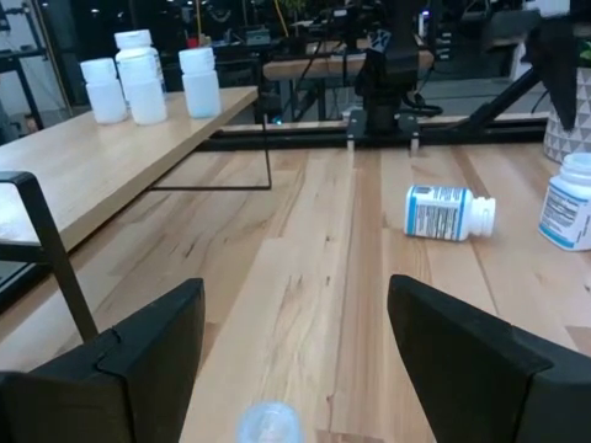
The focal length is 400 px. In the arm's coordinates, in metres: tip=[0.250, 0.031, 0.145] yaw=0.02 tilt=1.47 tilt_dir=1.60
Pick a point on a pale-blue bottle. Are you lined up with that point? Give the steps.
Pale-blue bottle: pixel (267, 423)
Where the gripper would land if lowered vertically: below the image
Gap right in the image ≈ -0.015 m
Gap up in the image ≈ 0.038 m
Image right, in the arm's axes = (cos(yaw), sin(yaw)) = (cos(0.02), sin(0.02)) = (1.000, 0.020)
Image up, in the arm's axes = (-sin(yaw), cos(yaw)) = (-0.020, 1.000)
Move = gap right × image right + gap up × image up = -0.015 × (1.000, 0.020) + 0.038 × (-0.020, 1.000) = (-0.016, 0.038) m
Goal = tip + move = (0.250, 0.031) + (-0.016, 0.038) = (0.234, 0.069) m
Distance to move = √((-0.016)² + 0.038²) = 0.041 m
Lined up (within 0.02 m)? 0.041 ≥ 0.02, so no
